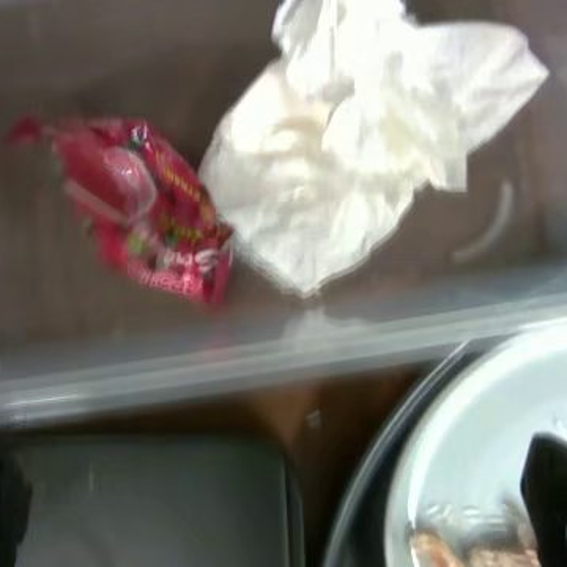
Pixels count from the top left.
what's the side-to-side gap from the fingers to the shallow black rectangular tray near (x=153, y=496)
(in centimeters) left by 5.8 cm
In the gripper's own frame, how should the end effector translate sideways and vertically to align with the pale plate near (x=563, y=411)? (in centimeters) right by 12.0 cm / down by 6.9 cm
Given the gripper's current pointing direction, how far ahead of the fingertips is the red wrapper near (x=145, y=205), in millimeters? roughly 138 mm
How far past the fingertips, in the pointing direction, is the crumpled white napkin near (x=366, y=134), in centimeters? roughly 13.2 cm
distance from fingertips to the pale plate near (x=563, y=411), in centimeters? roughly 17.0 cm
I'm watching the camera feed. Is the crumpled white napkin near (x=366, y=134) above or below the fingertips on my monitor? above
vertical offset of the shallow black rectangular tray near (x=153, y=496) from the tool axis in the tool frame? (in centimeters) down by 12.3 cm
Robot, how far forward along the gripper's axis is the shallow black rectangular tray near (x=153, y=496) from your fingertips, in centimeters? roughly 10.1 cm
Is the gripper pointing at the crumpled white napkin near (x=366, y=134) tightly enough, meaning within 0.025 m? no
